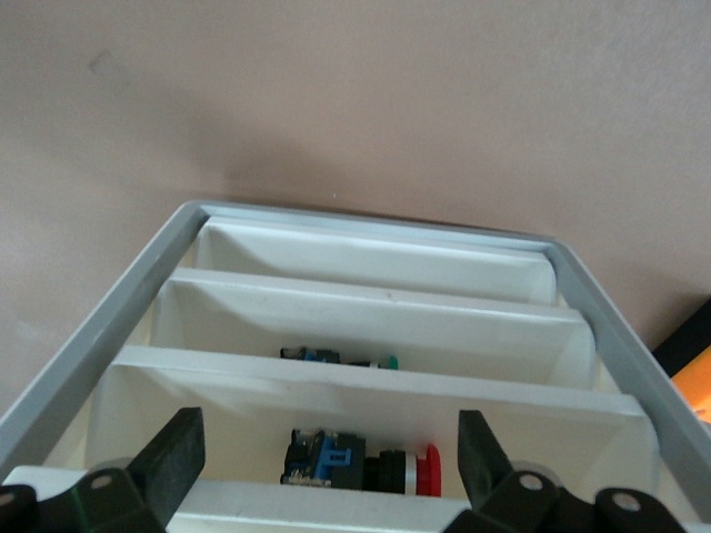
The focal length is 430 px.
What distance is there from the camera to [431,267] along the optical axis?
31.9 cm

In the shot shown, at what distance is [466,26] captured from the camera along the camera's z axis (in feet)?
0.835

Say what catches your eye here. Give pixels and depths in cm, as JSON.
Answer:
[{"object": "red-capped button", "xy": [367, 465], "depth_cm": 21.7}]

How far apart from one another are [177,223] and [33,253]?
0.600ft

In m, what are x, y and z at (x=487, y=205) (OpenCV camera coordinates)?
(0.094, -0.048, 0.316)

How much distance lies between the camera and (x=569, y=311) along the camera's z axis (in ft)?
0.853

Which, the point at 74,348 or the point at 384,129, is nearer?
the point at 74,348

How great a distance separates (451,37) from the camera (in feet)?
0.848

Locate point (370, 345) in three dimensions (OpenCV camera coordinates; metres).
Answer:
(0.007, 0.048, 0.278)

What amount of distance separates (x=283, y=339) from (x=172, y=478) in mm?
157

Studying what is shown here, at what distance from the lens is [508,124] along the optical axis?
0.284 metres

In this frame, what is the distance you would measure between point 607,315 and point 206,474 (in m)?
0.247

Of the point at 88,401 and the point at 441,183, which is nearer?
the point at 88,401

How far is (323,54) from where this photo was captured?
26.9cm

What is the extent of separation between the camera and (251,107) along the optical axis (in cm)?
29.0

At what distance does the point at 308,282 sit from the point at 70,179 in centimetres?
21.8

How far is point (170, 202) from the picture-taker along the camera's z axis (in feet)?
1.094

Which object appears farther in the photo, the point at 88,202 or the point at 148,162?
the point at 88,202
